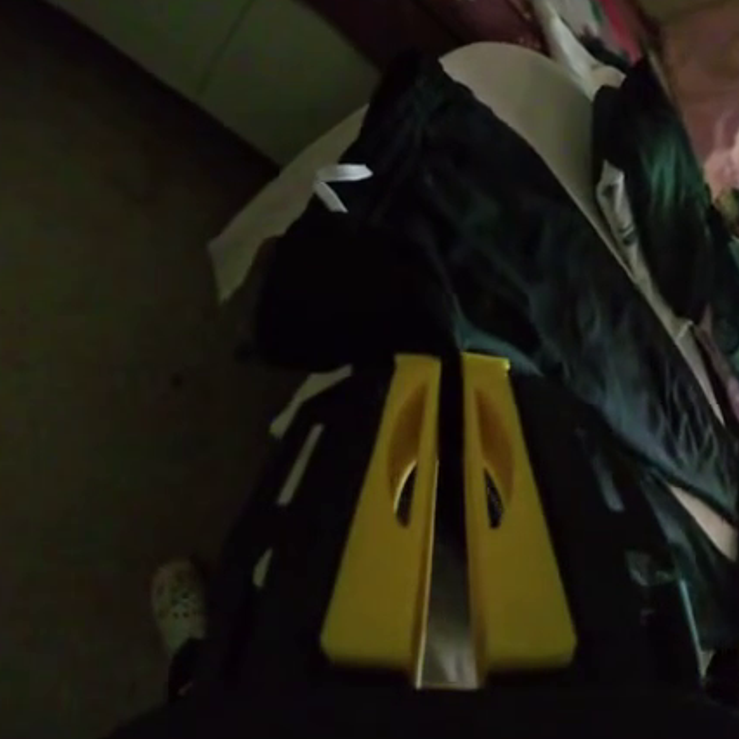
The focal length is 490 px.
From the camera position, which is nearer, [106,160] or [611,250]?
[611,250]

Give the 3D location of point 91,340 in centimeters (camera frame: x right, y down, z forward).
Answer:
(-74.2, -7.2, 120.4)

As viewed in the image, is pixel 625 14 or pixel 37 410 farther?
pixel 625 14

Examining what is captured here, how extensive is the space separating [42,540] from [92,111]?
1191 millimetres

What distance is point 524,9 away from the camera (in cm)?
102.4

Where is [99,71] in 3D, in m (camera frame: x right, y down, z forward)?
(-0.891, -0.912, 1.273)

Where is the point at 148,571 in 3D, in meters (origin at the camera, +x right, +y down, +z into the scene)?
(-0.589, 0.515, 1.164)

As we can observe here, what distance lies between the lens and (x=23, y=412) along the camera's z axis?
3.535ft

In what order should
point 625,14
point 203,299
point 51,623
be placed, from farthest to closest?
point 625,14, point 203,299, point 51,623

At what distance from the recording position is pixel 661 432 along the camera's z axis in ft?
2.802

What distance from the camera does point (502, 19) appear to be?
36.75 inches

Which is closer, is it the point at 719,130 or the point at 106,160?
the point at 106,160

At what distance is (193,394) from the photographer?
133.8 centimetres

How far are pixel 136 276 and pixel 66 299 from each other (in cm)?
20.5

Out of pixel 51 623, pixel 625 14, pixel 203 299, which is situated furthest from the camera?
pixel 625 14

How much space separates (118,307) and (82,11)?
82.8cm

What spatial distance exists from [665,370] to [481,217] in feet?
2.079

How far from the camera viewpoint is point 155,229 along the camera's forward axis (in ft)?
4.422

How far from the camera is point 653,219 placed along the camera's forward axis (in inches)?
31.05

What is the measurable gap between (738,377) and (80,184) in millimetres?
1918

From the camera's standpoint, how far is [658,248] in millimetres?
845

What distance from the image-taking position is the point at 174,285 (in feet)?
4.465

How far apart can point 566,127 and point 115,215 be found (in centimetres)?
120.0
